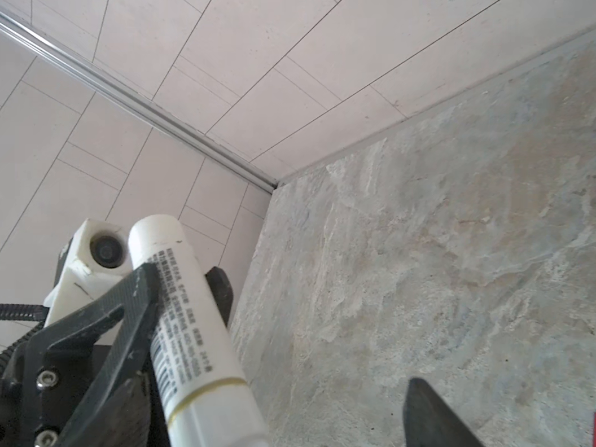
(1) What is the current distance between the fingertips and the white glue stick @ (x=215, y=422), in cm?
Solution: Approximately 1.4 centimetres
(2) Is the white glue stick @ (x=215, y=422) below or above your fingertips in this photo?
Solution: Below
